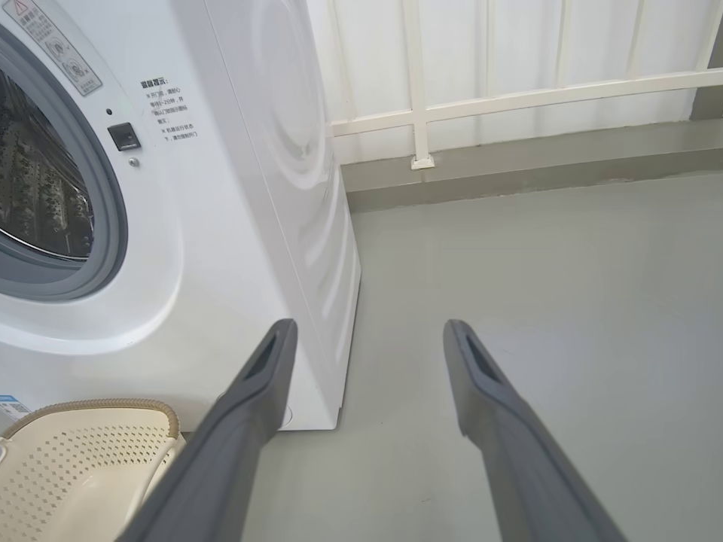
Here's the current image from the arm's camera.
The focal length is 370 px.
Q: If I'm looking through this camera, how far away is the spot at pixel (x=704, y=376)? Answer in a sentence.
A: Along the camera's viewing axis, the spot at pixel (x=704, y=376) is 52.1 centimetres out.
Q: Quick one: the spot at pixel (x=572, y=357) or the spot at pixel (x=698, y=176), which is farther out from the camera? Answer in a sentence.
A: In this photo, of the spot at pixel (x=698, y=176) and the spot at pixel (x=572, y=357), the more distant one is the spot at pixel (x=698, y=176).
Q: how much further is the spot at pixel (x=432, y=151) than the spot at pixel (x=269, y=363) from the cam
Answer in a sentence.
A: From the camera, the spot at pixel (x=432, y=151) is more distant than the spot at pixel (x=269, y=363) by 114.8 centimetres.
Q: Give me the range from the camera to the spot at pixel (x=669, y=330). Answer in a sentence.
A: The estimated depth of the spot at pixel (x=669, y=330) from the camera is 60.2 centimetres.
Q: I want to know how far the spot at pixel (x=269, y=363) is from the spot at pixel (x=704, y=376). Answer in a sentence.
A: Measured in 3D, the distance from the spot at pixel (x=269, y=363) to the spot at pixel (x=704, y=376) is 68.8 centimetres.
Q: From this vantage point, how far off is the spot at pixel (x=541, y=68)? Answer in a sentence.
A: The spot at pixel (x=541, y=68) appears at a camera distance of 102.2 centimetres.
